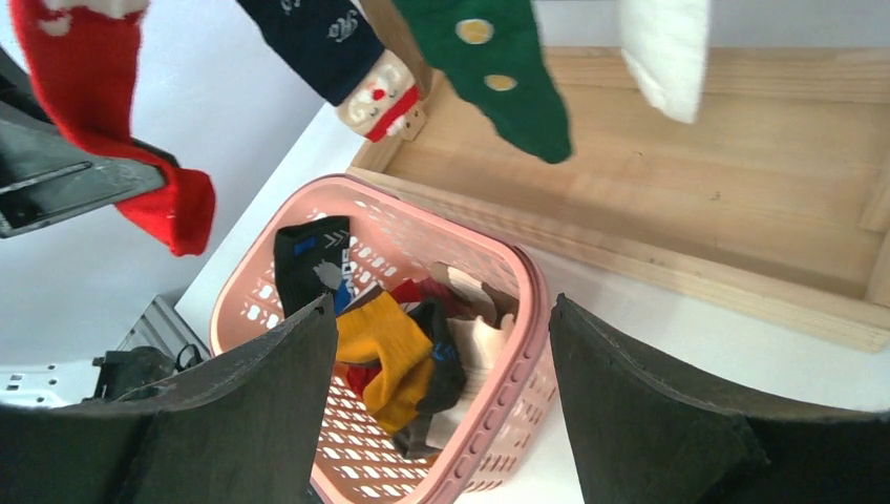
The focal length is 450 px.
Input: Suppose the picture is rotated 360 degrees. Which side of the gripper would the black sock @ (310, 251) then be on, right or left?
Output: left
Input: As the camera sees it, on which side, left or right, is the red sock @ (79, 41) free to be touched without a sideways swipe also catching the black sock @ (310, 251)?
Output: left
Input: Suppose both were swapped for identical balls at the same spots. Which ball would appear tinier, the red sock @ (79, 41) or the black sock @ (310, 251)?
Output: the black sock
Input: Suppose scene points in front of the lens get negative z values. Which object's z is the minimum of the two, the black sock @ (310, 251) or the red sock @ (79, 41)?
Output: the black sock
